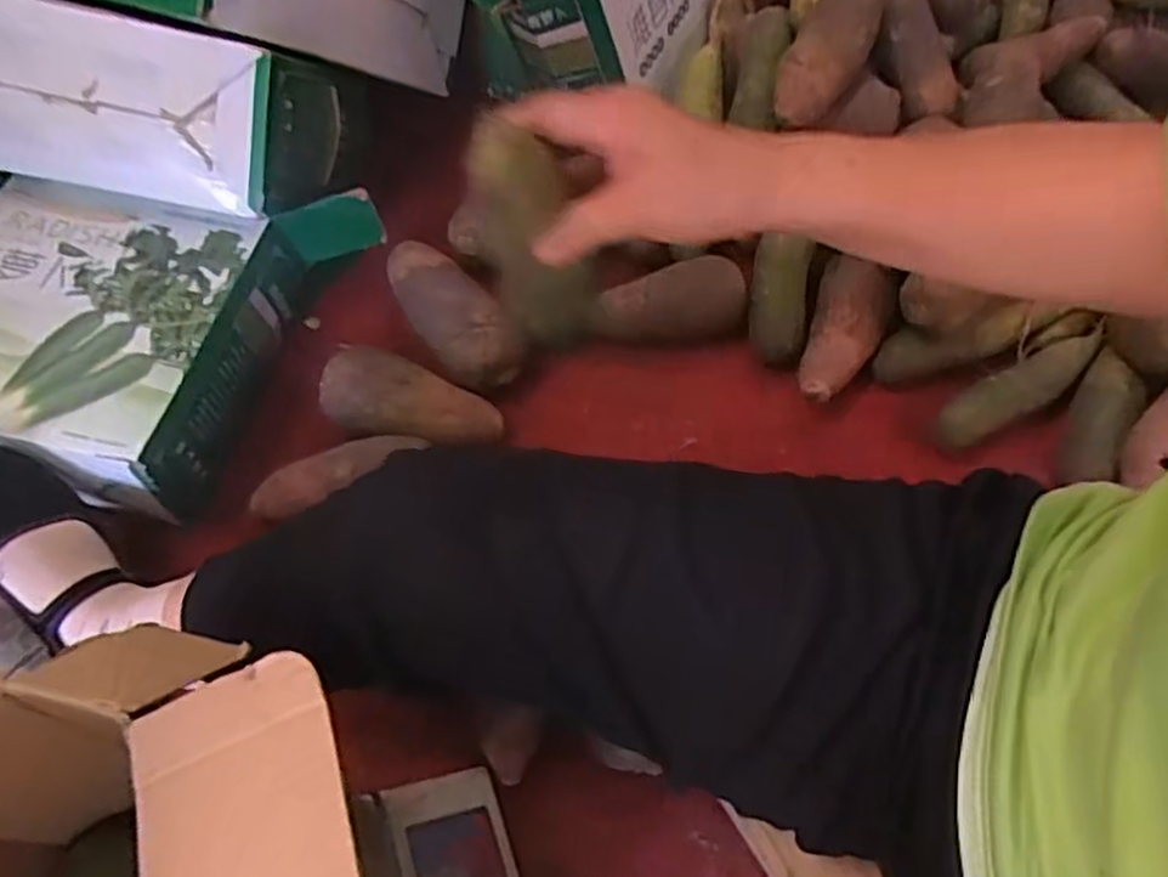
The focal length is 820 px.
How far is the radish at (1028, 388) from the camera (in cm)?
78.0
